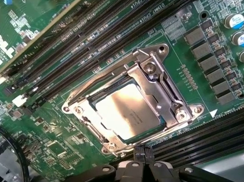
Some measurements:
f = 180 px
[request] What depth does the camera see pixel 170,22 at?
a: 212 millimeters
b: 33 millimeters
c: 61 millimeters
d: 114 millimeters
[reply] d
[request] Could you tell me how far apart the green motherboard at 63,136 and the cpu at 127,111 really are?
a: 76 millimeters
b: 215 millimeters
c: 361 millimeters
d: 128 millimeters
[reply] a
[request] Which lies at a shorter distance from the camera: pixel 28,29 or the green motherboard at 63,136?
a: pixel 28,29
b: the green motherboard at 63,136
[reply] a
